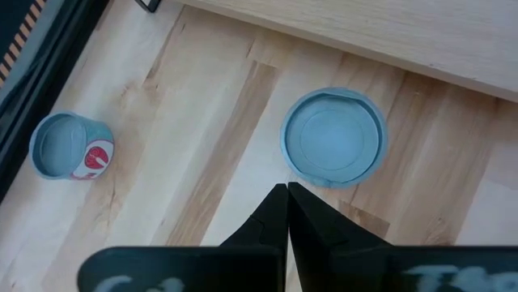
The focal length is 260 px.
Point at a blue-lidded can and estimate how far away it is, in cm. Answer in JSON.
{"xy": [70, 145], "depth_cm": 24.3}
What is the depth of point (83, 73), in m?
0.29
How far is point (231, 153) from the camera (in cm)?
23.7
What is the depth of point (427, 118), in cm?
20.5
